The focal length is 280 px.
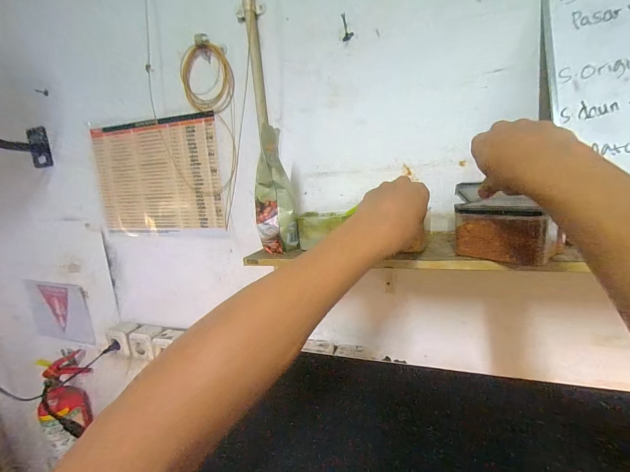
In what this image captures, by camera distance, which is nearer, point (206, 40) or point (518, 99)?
point (518, 99)

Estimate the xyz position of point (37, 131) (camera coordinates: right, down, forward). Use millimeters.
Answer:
(-818, -309, 839)

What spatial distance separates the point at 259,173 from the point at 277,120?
0.218 m

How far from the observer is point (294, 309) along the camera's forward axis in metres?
0.222

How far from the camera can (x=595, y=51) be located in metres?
0.400

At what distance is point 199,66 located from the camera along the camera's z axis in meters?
0.631

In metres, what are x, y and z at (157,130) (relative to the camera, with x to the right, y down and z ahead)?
(-0.375, -0.250, 0.675)

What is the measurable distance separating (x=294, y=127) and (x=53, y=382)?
1177 mm

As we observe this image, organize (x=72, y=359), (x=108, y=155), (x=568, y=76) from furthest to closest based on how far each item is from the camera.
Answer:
(x=72, y=359) → (x=108, y=155) → (x=568, y=76)

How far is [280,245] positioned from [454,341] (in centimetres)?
42.1

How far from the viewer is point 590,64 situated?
400mm

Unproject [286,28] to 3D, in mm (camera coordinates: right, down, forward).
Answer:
(-56, -410, 559)

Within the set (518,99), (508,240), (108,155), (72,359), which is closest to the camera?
(508,240)

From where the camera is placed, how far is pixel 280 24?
0.561m

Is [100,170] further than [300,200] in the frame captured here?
Yes

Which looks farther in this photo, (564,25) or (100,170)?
(100,170)

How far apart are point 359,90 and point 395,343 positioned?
0.526m

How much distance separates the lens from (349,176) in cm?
58.7

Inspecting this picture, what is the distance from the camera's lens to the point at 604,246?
0.609ft

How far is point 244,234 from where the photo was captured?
725 millimetres

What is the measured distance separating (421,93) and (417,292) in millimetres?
390

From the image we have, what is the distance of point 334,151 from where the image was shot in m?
0.585

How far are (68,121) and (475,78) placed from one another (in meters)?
1.074
